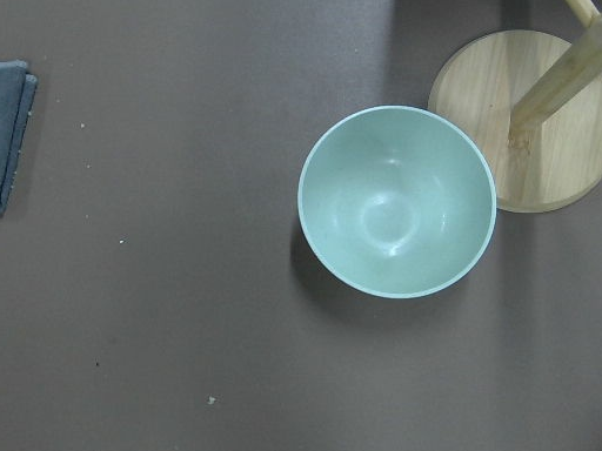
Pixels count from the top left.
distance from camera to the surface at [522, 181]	41.3 centimetres
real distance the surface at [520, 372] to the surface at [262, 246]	21.2 centimetres
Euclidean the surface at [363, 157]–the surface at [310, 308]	12.0 centimetres
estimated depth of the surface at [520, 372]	39.8 centimetres
